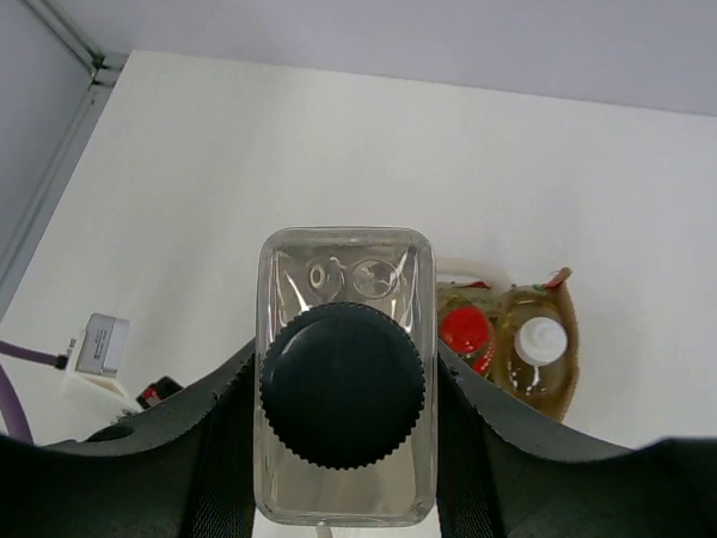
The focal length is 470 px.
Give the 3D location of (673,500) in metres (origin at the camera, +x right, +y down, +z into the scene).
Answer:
(0.024, 0.018, 0.035)

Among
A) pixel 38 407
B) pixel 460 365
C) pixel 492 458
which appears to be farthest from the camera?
pixel 38 407

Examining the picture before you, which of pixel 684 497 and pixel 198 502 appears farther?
pixel 198 502

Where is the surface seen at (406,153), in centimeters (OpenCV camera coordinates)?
(6.0, -14.3, 58.2)

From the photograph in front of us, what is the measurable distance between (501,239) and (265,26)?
40.0cm

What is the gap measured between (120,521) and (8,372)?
65.3cm

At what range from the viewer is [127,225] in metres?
0.610

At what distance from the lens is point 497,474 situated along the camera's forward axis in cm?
6.6

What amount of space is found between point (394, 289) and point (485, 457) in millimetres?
54

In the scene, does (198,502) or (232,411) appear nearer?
(198,502)

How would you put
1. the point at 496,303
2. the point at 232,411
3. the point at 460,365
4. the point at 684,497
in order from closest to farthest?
the point at 684,497
the point at 232,411
the point at 460,365
the point at 496,303

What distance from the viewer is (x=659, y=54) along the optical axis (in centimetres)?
48.3

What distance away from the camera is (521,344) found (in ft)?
1.036

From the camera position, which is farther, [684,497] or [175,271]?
[175,271]

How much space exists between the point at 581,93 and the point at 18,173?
2.551 ft

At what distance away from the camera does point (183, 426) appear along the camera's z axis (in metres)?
0.078

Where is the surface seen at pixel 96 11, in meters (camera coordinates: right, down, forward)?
(-0.370, -0.364, 0.659)

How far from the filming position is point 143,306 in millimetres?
566

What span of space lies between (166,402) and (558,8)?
527 millimetres

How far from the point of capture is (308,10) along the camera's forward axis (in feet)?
1.823

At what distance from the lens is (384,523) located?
11.7cm

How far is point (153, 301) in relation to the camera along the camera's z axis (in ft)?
1.855

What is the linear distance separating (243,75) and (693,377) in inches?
25.94
